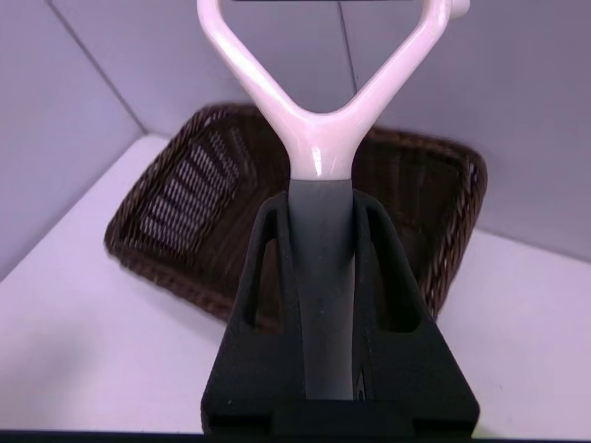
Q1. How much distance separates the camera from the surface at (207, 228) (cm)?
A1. 44.9 cm.

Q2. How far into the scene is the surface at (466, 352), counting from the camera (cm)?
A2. 32.0 cm.

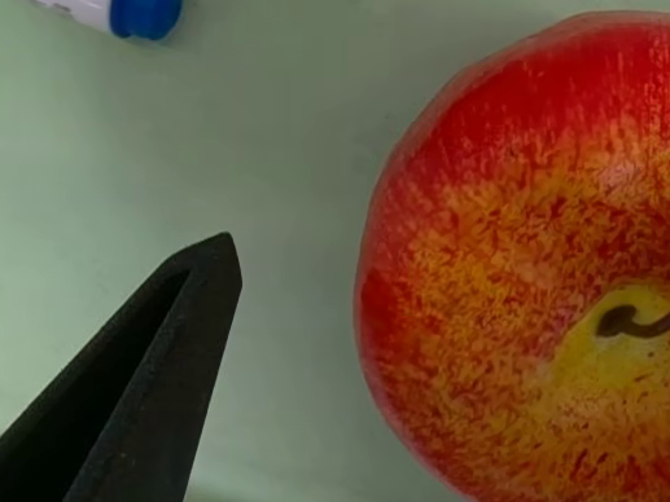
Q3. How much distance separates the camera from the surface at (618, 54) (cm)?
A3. 9.6 cm.

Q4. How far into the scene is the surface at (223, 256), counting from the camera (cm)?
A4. 11.9 cm.

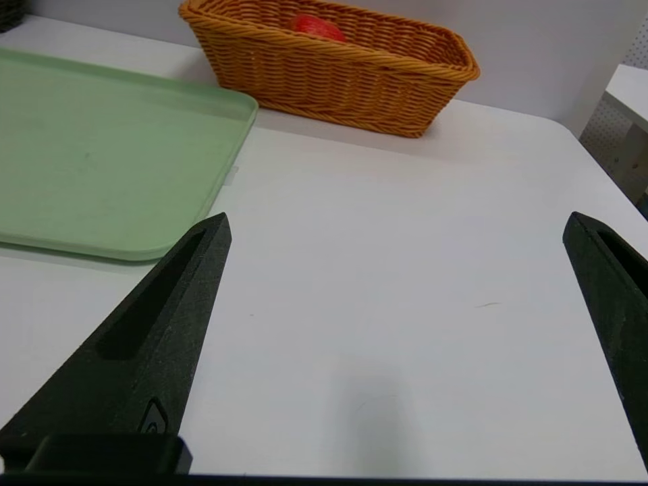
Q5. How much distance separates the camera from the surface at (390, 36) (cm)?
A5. 54.0 cm.

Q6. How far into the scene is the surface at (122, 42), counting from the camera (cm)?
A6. 55.6 cm.

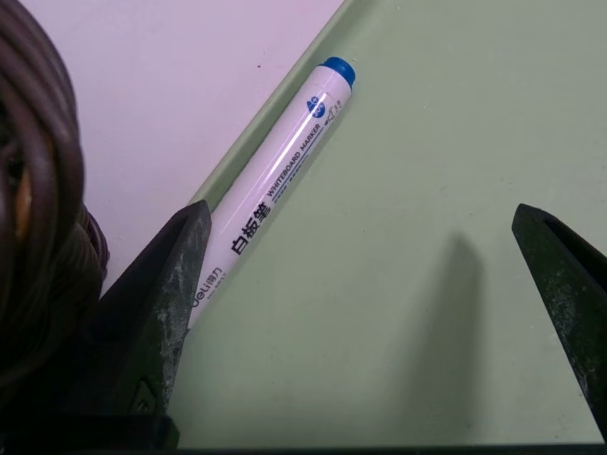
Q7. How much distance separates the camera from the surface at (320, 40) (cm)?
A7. 16.2 cm.

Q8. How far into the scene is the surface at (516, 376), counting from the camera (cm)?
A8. 12.9 cm.

